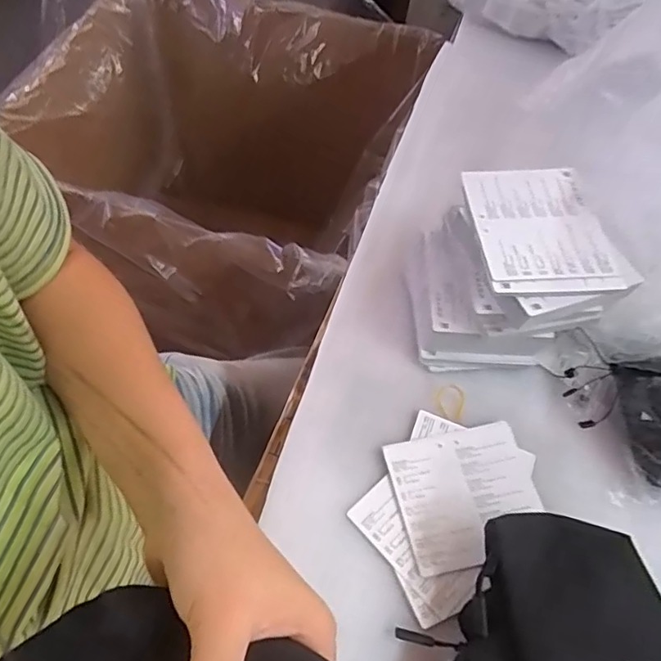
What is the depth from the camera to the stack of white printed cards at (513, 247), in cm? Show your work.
Opposite edges: (407, 276), (641, 276)
Physical size across the line of sight ≈ 18.3 cm
Size in pixels = 641 - 407 = 234 px
Focal length ≈ 550 px
Depth = focal length * physical size / size in pixels = 550 * 18.3 / 234 = 43.0 cm
